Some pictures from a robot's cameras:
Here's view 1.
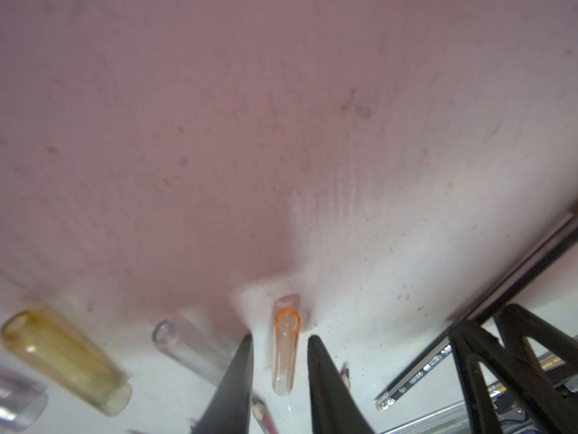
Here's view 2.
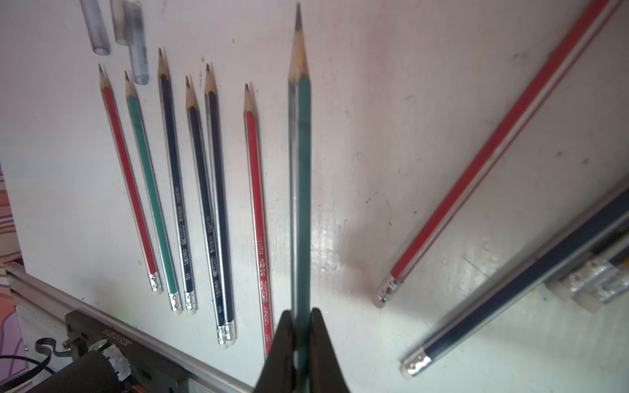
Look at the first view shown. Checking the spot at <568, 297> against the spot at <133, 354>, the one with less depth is the spot at <133, 354>.
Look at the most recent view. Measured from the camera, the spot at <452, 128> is 10 cm away.
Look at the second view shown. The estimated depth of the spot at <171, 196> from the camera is 17 cm.
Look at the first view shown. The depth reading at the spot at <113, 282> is 6 cm.
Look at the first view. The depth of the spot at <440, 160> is 7 cm.
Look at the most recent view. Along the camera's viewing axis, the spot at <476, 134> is 9 cm out.
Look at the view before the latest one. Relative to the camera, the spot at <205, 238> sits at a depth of 6 cm.
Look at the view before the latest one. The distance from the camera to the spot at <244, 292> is 8 cm.
